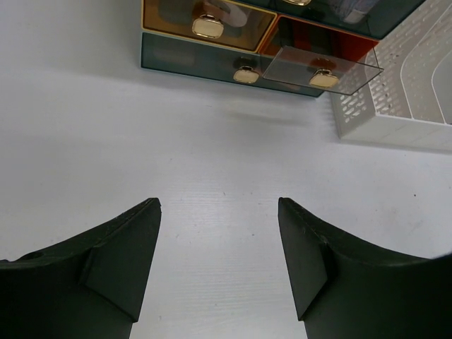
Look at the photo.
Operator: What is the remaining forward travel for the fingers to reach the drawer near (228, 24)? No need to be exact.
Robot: Counting only the direction the gripper points, the drawer near (228, 24) is ahead of the jaw tips by 12 inches.
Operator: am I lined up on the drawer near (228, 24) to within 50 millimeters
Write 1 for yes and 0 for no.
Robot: 1
